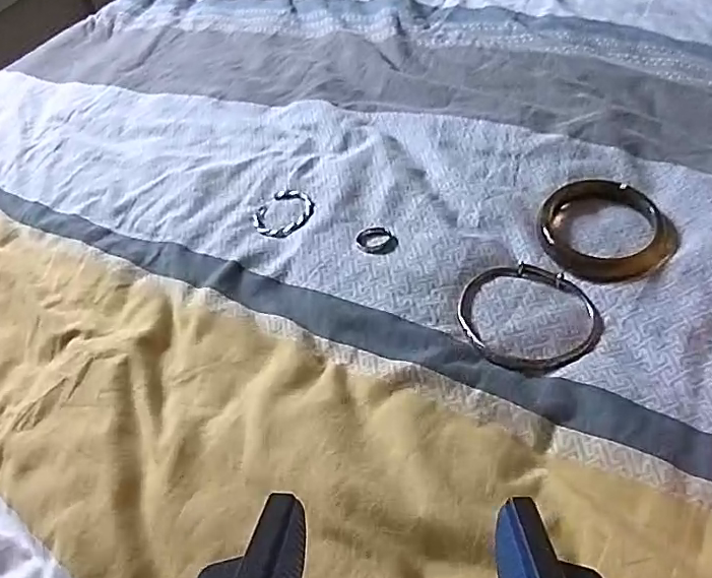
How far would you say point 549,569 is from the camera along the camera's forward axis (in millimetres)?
86

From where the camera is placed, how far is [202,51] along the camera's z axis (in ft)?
2.232

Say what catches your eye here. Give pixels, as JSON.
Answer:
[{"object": "brown bangle", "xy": [607, 233]}, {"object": "silver hoop", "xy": [526, 322]}, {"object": "ring", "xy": [374, 238]}]

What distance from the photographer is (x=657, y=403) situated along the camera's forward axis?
254mm

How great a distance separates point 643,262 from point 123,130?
1.558ft

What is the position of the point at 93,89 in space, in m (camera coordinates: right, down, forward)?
(-0.304, -0.235, 0.658)

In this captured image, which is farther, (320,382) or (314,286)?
(314,286)

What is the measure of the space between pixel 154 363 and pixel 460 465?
17.9 cm

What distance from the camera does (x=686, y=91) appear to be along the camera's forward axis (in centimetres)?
43.5

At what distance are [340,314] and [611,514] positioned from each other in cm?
17.0

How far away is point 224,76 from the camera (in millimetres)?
605

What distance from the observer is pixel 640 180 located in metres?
0.360

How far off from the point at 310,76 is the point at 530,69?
0.200 m

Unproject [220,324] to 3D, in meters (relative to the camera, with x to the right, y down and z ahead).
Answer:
(-0.075, 0.019, 0.344)

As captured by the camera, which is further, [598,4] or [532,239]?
[598,4]

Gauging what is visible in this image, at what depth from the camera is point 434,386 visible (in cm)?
28.5

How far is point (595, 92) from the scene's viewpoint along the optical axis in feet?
1.462

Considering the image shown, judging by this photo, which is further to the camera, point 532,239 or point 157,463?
point 532,239
